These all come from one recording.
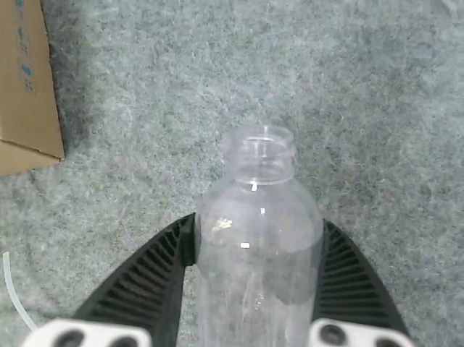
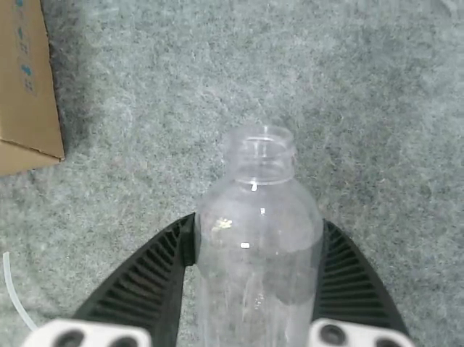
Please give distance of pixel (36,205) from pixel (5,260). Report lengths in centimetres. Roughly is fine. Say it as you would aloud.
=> four centimetres
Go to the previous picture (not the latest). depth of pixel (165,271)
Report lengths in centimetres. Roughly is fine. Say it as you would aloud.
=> ten centimetres
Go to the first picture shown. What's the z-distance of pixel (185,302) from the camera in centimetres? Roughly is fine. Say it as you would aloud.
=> nineteen centimetres
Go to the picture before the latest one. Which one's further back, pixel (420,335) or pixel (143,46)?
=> pixel (143,46)
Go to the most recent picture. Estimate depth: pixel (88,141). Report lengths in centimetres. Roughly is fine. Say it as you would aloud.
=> twenty-one centimetres
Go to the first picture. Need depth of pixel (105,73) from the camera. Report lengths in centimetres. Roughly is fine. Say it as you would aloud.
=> twenty-two centimetres
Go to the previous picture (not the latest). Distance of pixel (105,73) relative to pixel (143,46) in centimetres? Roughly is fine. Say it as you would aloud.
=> three centimetres
